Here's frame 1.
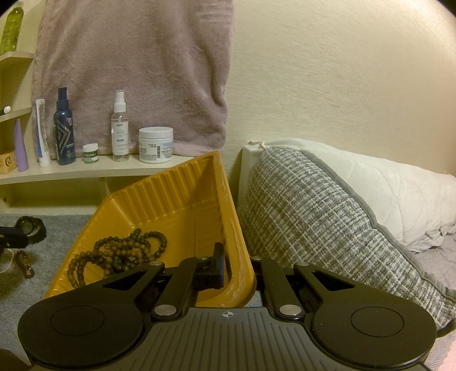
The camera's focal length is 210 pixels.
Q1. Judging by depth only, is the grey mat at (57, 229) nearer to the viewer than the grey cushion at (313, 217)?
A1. no

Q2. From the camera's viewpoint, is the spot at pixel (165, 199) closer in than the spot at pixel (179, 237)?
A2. no

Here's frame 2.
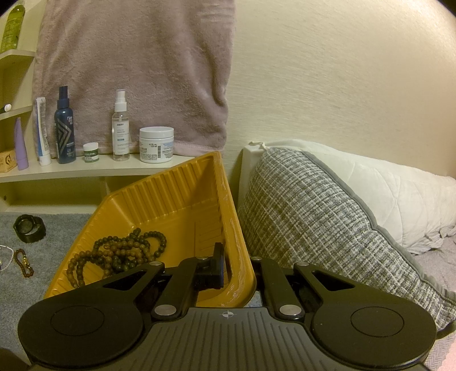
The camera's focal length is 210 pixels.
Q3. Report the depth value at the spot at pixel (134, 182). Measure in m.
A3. 0.331

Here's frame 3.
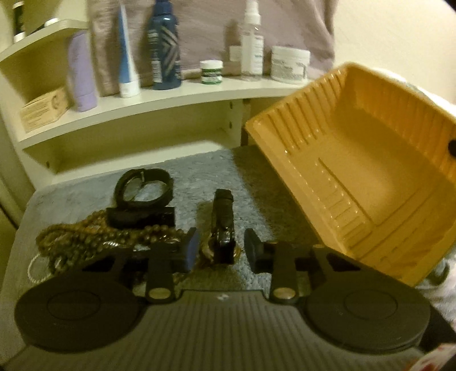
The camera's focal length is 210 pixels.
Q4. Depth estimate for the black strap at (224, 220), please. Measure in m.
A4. 0.175

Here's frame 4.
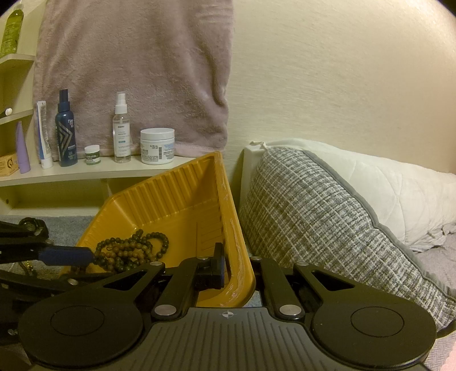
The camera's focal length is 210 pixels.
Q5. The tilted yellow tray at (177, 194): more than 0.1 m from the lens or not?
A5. yes

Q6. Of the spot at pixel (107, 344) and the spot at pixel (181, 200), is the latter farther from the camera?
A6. yes

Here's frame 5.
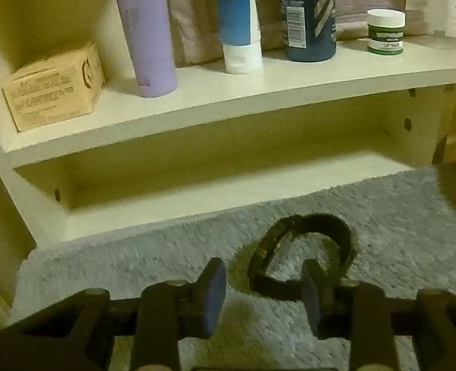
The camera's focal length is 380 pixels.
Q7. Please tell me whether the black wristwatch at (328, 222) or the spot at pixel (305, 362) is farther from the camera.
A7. black wristwatch at (328, 222)

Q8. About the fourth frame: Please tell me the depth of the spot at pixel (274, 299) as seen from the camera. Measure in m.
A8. 0.060

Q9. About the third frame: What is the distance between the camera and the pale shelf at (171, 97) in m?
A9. 0.239

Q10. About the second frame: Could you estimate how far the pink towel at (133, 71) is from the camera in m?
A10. 0.319

